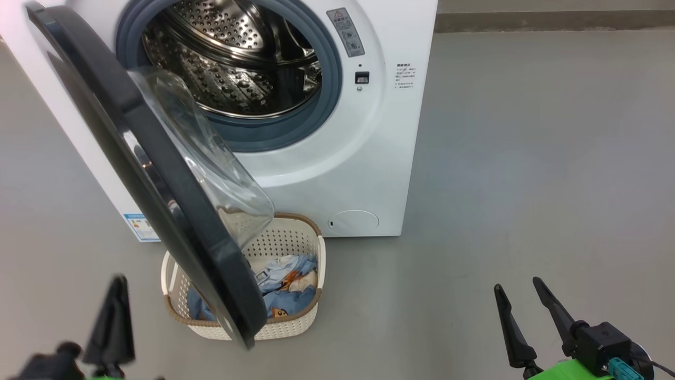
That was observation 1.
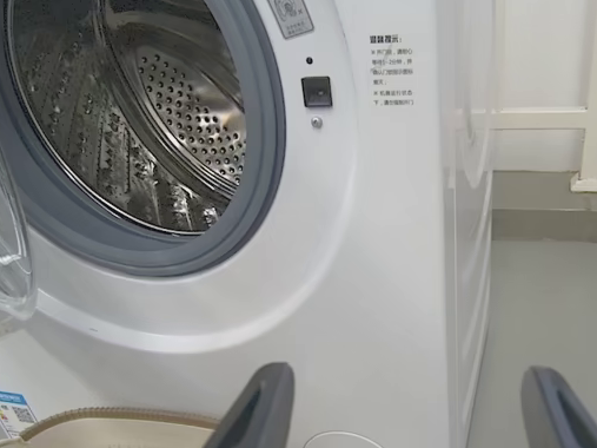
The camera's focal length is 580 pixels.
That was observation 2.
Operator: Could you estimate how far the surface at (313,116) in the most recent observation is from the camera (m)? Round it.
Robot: 0.45 m
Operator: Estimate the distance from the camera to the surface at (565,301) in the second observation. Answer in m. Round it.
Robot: 0.95 m
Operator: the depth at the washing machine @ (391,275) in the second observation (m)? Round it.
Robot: 0.47 m
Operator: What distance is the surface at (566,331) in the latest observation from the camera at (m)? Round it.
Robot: 0.88 m
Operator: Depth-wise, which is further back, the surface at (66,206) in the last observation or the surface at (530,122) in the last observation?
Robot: The surface at (530,122) in the last observation
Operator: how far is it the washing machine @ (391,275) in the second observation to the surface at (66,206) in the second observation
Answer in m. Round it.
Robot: 0.33 m
